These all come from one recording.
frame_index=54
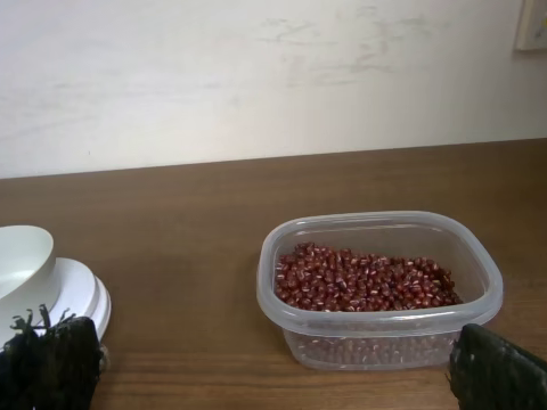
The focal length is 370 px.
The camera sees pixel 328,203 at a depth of 478 mm.
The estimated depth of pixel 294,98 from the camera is 574 mm.
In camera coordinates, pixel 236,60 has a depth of 549 mm.
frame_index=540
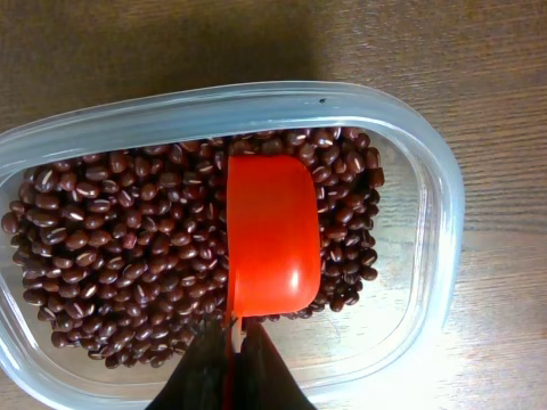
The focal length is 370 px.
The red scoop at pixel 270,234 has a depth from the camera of 113 mm.
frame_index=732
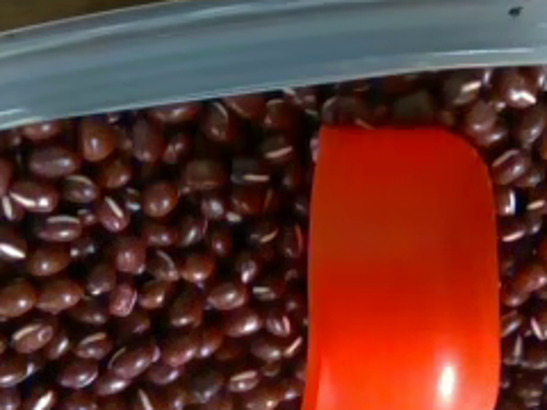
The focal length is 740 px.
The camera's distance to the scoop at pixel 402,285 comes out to 108 mm.
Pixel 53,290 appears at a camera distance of 129 mm.
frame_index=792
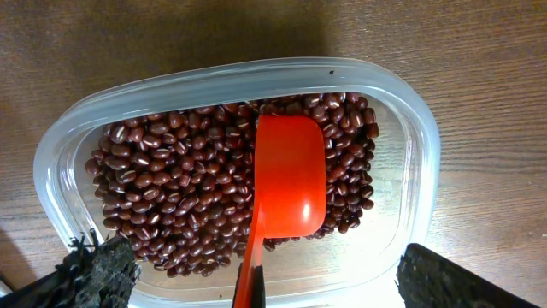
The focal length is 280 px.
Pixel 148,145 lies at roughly 120 mm from the camera.
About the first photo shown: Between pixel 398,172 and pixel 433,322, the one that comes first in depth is pixel 433,322.
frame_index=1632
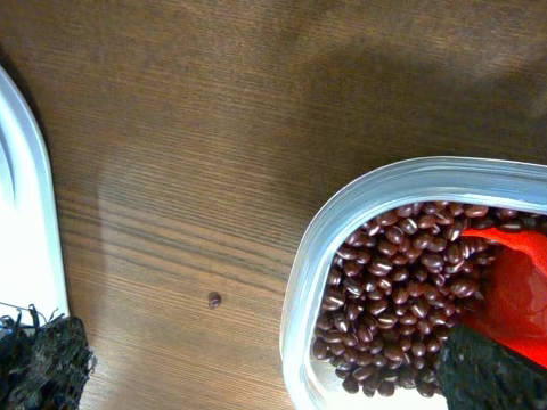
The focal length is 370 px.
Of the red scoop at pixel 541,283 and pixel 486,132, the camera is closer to the red scoop at pixel 541,283.
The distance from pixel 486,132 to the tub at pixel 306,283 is 109 mm.
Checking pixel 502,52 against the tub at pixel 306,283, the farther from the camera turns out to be pixel 502,52.
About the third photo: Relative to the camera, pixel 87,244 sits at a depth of 129 mm.
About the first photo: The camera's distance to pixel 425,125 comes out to 585 mm.
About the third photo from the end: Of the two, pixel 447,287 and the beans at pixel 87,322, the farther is the beans at pixel 87,322.
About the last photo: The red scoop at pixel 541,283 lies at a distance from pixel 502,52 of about 92 mm.
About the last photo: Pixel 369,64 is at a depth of 159 mm.
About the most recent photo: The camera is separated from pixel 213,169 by 190 mm.
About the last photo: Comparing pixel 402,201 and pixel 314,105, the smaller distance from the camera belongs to pixel 402,201.
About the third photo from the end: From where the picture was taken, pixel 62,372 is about 135 mm away.
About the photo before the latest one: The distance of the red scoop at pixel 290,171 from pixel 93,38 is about 135 mm.
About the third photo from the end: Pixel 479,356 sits 107 mm from the camera.
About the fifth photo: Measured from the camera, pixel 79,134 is 196 mm away.
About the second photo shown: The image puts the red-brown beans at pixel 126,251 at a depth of 130 mm.
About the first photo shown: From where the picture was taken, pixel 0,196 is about 603 mm away.
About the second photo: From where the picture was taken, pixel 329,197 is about 135 mm away.
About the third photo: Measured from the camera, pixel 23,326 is 130 mm away.
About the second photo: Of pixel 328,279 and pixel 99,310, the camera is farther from pixel 328,279.
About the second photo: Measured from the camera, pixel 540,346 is 255 mm away.
